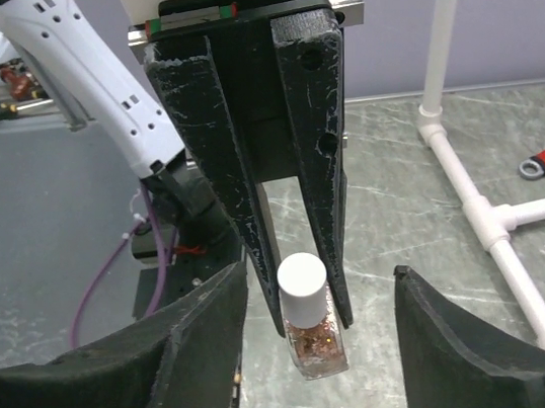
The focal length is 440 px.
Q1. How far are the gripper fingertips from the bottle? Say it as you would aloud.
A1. one inch

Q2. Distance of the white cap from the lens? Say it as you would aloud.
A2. five inches

